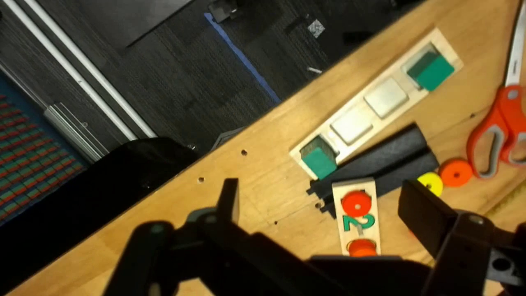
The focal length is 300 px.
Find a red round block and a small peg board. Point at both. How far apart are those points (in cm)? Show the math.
Red round block: at (356, 204), depth: about 38.4 cm
Small peg board: at (371, 235), depth: about 41.6 cm
Gap in the image plane: about 5.8 cm
Depth gap = 41.6 - 38.4 = 3.2 cm
Straight-line distance = sqrt(gap in the image plane^2 + depth gap^2) = sqrt(5.8^2 + 3.2^2) = 6.6 cm
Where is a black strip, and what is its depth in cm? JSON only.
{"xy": [382, 160], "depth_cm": 38.3}
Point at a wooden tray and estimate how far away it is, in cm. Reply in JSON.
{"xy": [367, 109], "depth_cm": 36.4}
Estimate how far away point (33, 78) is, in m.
1.39
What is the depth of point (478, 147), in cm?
37.3
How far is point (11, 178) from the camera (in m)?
1.09
